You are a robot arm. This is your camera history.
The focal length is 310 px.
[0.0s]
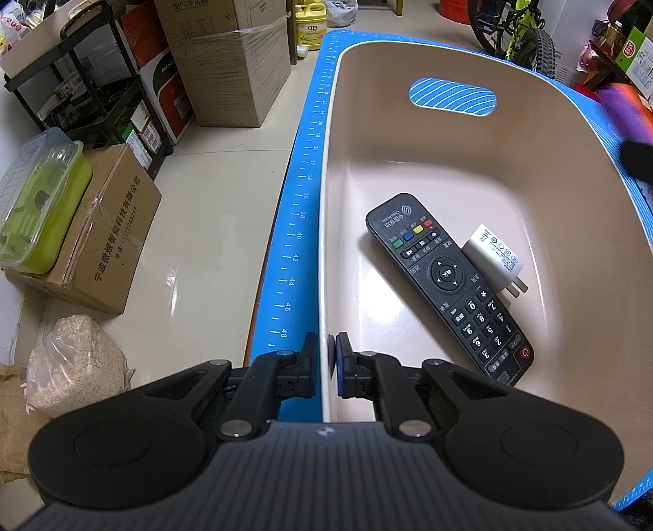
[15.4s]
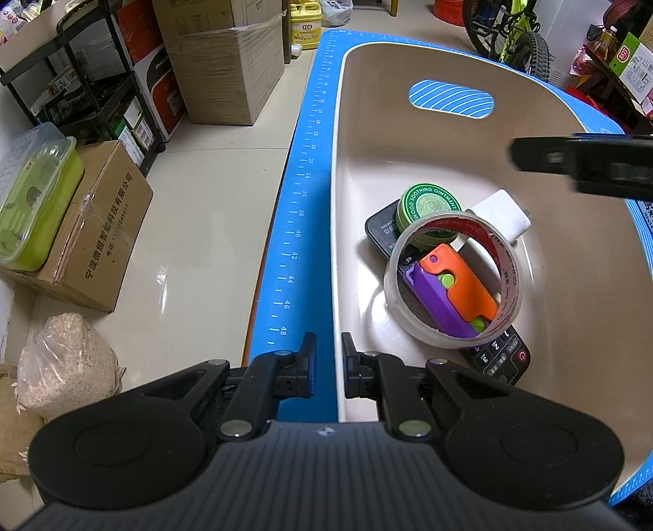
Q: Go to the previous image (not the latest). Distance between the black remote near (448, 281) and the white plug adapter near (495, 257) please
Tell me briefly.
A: Around 40 millimeters.
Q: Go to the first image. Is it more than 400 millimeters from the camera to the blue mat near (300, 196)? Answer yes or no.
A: No
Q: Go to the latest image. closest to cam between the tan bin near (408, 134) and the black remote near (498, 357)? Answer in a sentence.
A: That would be the black remote.
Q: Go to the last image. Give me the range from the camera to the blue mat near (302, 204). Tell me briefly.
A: Somewhere near 249 millimeters.
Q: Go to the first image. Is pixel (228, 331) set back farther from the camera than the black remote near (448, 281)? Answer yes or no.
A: Yes
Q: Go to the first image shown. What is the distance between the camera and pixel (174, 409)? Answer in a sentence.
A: I'd estimate 61 millimeters.
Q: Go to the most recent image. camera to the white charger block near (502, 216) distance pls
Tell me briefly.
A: 225 millimeters, roughly.
